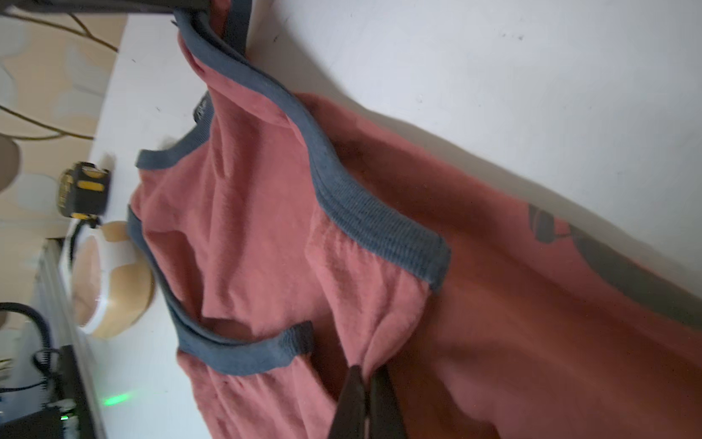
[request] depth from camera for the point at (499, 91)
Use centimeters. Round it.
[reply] 11
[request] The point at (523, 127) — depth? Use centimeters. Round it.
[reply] 11
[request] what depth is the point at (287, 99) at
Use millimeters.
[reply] 148
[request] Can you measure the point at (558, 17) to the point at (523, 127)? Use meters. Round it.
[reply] 0.04
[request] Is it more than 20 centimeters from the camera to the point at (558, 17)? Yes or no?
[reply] no
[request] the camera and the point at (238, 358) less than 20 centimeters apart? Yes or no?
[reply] yes
